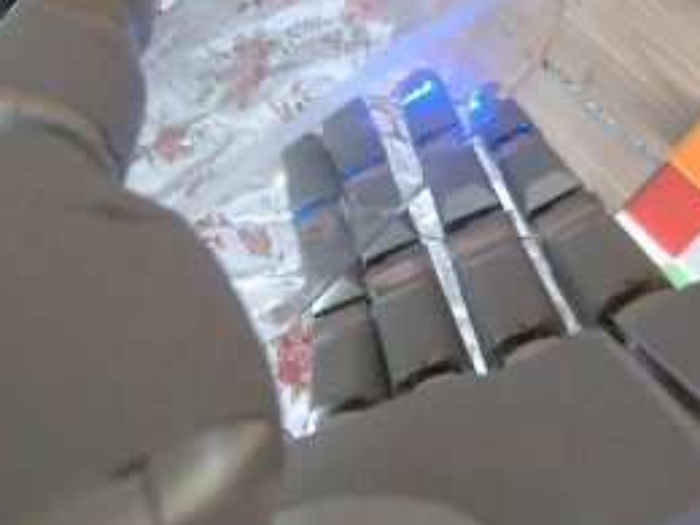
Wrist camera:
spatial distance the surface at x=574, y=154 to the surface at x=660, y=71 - 19.8 centimeters
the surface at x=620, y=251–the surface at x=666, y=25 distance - 13.4 centimeters
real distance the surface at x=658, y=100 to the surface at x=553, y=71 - 8.6 centimeters
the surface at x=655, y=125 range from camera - 25.9 centimeters
